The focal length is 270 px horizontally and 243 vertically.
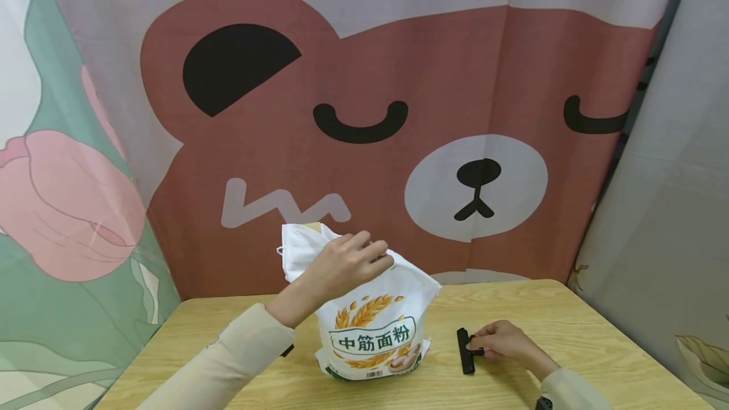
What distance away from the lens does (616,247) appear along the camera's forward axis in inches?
22.92

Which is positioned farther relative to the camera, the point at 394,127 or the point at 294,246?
the point at 394,127

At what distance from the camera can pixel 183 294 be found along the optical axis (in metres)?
0.68

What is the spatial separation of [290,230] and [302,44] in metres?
0.36

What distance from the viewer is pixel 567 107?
1.811 feet

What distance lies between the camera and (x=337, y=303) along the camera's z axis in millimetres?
416

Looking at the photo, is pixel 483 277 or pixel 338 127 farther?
pixel 483 277

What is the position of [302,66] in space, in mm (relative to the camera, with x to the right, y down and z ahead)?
(-105, -276, 480)

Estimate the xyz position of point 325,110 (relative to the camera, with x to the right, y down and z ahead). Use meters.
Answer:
(-0.071, -0.200, 0.515)

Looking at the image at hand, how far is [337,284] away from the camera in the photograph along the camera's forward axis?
0.32 metres

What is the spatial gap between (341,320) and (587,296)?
618 millimetres

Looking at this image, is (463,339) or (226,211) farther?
(226,211)

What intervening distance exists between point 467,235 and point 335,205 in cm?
32.9

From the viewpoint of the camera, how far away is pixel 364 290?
40.7 cm

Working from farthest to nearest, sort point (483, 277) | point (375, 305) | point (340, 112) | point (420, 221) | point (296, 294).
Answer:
1. point (483, 277)
2. point (420, 221)
3. point (340, 112)
4. point (375, 305)
5. point (296, 294)

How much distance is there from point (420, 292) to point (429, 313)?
22.8 cm

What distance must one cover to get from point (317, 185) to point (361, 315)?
0.31m

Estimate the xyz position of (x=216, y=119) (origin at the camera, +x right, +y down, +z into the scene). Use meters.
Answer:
(-0.280, -0.182, 0.517)

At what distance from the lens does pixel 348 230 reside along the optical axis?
63.7 cm

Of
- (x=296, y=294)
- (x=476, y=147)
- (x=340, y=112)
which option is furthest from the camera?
(x=476, y=147)

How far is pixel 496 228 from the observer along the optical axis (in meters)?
0.65

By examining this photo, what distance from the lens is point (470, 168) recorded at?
589 mm

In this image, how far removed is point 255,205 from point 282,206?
0.190ft
